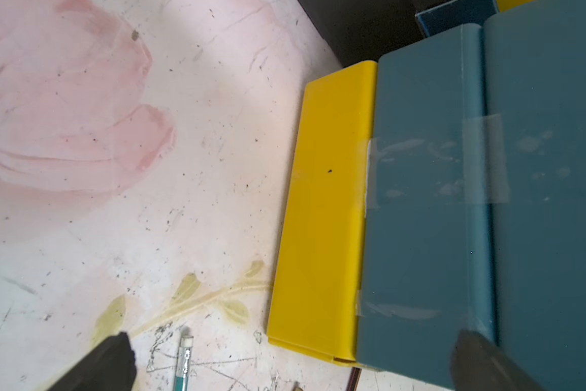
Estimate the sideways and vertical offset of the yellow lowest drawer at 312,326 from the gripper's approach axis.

You'd move 1.2 cm to the right and 10.3 cm down.

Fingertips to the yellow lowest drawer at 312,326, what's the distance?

Something like 13.9 cm.

